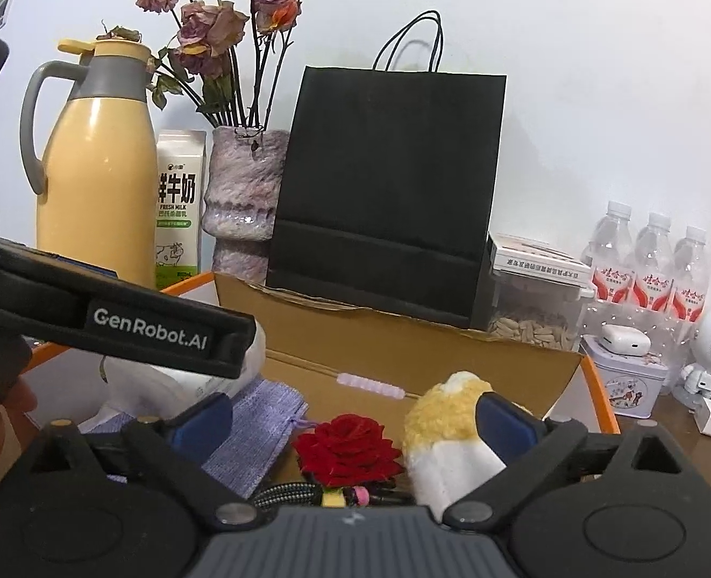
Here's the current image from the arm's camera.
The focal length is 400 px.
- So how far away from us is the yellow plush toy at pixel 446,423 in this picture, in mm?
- 180 millimetres
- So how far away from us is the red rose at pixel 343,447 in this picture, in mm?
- 202 millimetres
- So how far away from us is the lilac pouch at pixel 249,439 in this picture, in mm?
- 208 millimetres
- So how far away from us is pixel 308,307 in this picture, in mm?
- 327 millimetres
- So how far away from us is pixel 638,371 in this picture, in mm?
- 343 millimetres
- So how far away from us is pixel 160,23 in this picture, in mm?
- 609 millimetres
